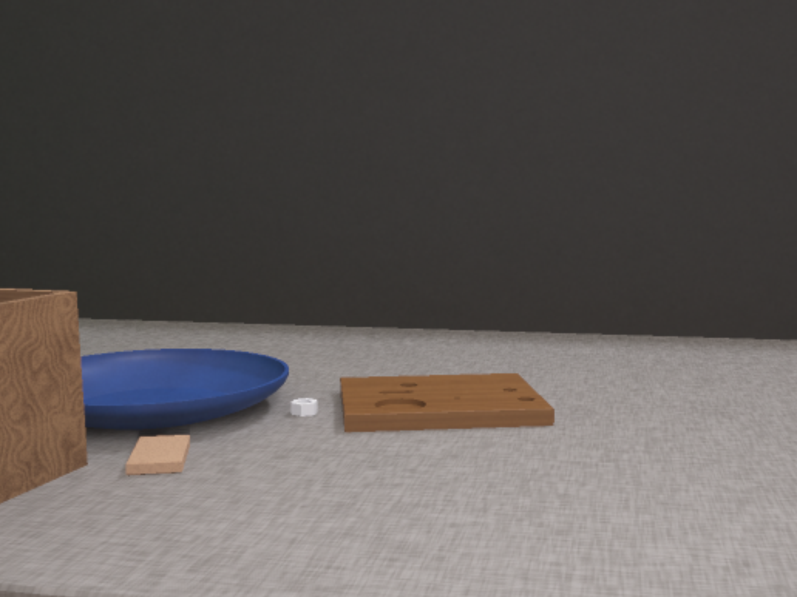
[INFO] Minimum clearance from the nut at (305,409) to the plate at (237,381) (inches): 0.5
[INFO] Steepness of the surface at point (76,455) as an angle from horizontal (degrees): 90
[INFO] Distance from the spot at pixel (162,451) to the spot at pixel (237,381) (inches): 7.1
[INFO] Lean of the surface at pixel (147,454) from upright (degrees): 89
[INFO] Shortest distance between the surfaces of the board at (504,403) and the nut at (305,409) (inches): 0.7
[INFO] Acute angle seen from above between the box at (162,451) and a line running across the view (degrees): 82
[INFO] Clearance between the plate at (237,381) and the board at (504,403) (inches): 1.5
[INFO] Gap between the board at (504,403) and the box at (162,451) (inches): 3.7
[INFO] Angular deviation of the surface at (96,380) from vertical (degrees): 63
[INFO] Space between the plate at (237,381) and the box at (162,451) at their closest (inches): 0.5
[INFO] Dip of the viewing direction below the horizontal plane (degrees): 7
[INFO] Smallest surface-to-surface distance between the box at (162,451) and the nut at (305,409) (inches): 3.5
